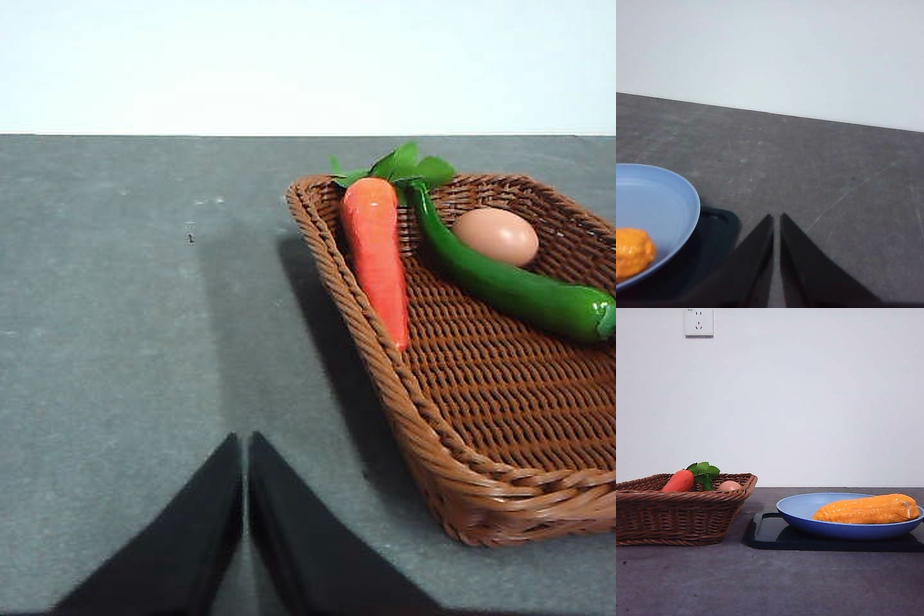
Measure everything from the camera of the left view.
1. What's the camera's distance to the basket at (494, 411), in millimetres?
298 millimetres
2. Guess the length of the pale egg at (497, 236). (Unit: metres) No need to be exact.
0.06 metres
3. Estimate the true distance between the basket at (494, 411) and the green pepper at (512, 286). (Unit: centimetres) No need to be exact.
10 centimetres
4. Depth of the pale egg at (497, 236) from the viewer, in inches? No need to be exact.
16 inches
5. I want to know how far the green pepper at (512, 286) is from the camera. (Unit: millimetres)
362 millimetres
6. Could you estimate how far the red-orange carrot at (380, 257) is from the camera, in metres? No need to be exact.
0.36 metres
